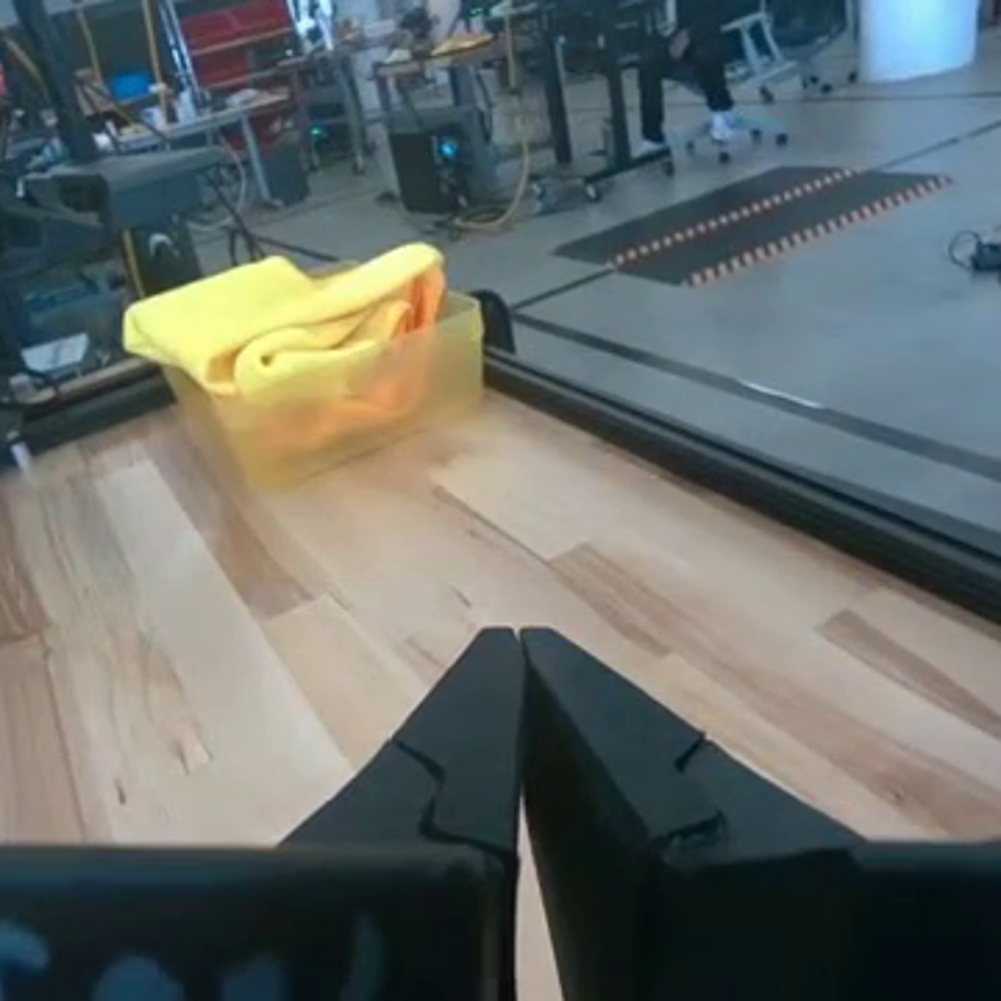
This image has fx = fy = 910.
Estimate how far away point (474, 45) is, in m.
4.65
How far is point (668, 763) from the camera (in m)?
0.07
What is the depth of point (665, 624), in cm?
37.4
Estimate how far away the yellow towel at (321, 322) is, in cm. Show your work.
Actual size ≈ 21.4 cm
Endpoints: (125, 342), (438, 311)
Size in pixels = sqrt((438 - 125)^2 + (342 - 311)^2) = 315 px
Distance from the camera = focal length * actual size / size in pixels = 910 * 21.4 / 315 = 61.8 cm
